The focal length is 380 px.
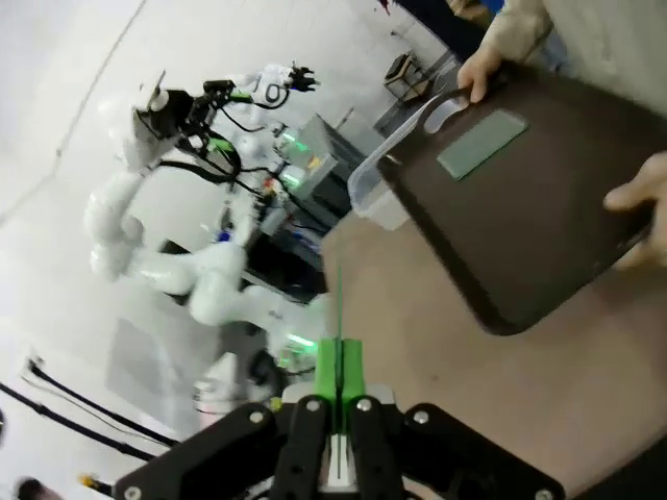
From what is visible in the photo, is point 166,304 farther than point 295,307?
Yes

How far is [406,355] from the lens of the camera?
63.5cm

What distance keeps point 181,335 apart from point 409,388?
9.461 feet

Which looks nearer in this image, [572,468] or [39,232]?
[572,468]

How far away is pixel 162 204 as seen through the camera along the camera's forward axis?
10.539 ft

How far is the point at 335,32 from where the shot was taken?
253.4 centimetres

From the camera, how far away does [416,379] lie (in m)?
0.590

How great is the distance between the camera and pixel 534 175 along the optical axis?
1.229 feet

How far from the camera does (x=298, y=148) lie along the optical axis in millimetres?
2298

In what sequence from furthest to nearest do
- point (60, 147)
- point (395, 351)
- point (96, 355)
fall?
point (60, 147), point (96, 355), point (395, 351)

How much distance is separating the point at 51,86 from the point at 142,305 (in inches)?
83.02

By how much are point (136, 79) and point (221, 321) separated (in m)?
2.538

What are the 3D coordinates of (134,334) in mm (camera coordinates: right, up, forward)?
(-764, -293, 1278)

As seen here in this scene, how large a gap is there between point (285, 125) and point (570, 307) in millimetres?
2458

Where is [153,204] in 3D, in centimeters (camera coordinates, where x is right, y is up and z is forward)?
(-168.1, 50.4, 319.0)

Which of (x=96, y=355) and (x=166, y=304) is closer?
(x=96, y=355)

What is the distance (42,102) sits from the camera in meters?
2.335

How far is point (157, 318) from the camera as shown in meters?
2.934

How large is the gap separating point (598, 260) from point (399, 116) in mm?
3132

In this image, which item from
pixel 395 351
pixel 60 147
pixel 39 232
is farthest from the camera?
pixel 60 147

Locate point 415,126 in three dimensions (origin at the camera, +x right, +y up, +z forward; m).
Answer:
(0.132, 0.214, 0.570)

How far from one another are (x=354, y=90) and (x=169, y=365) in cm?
252.3

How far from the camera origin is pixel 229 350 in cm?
320.5
